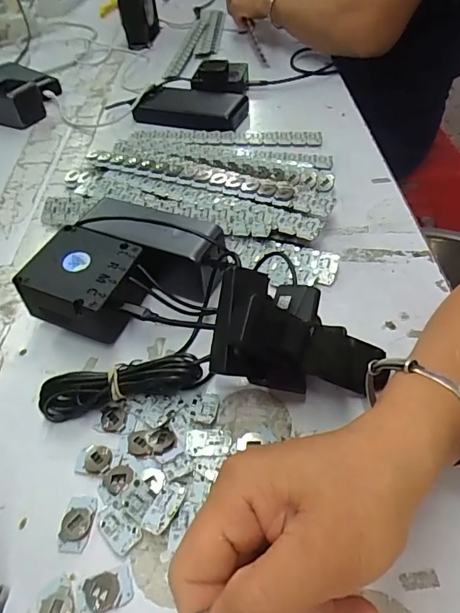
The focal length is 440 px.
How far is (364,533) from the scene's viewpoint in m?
0.169

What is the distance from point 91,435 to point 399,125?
0.760m

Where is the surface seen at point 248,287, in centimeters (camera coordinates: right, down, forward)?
(1.2, -1.2, 28.3)

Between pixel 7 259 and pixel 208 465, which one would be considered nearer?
pixel 208 465

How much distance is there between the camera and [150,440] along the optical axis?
299 mm

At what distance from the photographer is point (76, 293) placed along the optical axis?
325 mm

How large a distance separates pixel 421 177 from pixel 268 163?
551 mm

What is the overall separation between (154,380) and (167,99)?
47.1 centimetres

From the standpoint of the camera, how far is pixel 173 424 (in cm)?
30.6

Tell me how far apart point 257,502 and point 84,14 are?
145.9 centimetres

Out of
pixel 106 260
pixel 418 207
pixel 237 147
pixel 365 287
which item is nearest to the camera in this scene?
pixel 106 260

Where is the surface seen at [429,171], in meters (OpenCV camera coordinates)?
(0.418, -0.282, 0.898)

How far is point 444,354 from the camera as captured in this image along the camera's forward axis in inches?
9.66

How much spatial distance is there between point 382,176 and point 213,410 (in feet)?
1.091

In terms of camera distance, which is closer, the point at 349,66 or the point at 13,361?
the point at 13,361

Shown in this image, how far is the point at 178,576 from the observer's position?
0.176 meters

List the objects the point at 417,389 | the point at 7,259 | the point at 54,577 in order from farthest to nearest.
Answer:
the point at 7,259, the point at 54,577, the point at 417,389

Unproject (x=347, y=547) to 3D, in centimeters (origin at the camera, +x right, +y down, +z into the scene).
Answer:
(4.3, 8.8, 16.4)

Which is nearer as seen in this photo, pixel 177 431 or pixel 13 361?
pixel 177 431

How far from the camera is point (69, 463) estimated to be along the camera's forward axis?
0.302 m

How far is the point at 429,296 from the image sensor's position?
14.48 inches

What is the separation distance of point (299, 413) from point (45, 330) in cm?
22.2

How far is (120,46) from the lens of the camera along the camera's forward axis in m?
0.876
